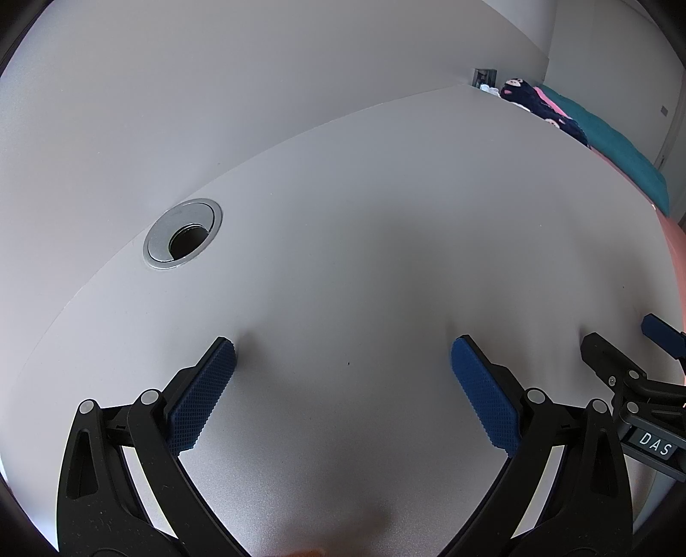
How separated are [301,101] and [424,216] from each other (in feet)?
0.534

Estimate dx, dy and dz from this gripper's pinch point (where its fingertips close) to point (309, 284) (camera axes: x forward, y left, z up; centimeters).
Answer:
(0.8, 1.8, 3.0)

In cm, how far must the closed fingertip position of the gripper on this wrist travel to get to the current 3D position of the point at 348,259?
4.7

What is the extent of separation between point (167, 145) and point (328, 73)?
16.7 centimetres

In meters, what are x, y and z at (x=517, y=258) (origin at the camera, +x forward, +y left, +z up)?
(0.149, -0.115, 0.011)

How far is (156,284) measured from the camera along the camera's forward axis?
0.137 m

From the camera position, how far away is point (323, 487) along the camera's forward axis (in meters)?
0.082

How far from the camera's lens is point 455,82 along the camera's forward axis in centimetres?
38.4

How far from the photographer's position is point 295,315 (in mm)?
128

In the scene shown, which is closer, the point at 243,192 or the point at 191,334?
the point at 191,334

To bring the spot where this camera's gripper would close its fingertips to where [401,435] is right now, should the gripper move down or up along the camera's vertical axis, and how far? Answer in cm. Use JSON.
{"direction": "down", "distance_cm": 3.3}

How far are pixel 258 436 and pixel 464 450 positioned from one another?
90mm

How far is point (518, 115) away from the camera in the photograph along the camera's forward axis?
32.8 cm

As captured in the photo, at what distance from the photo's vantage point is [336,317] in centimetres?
12.7

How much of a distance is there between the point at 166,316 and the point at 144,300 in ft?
0.081

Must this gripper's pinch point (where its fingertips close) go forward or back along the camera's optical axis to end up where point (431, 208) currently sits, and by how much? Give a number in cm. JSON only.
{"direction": "forward", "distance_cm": 4.2}

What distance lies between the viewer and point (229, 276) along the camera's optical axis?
141 millimetres

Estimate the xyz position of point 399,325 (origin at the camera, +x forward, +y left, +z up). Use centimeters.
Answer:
(12.5, -2.7, -2.5)

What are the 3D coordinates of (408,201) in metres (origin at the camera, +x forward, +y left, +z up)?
(0.176, -0.045, 0.051)

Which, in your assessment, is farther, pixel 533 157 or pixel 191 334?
pixel 533 157

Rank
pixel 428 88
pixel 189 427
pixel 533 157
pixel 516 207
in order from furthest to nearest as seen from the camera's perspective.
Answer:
pixel 428 88, pixel 533 157, pixel 516 207, pixel 189 427

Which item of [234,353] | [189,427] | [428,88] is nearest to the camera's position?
[189,427]

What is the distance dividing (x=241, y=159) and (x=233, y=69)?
83 mm

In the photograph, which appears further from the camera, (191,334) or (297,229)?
(297,229)

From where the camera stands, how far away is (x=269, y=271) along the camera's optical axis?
143 millimetres

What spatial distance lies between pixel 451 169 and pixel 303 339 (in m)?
0.185

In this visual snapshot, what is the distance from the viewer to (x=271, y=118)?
20.1 cm
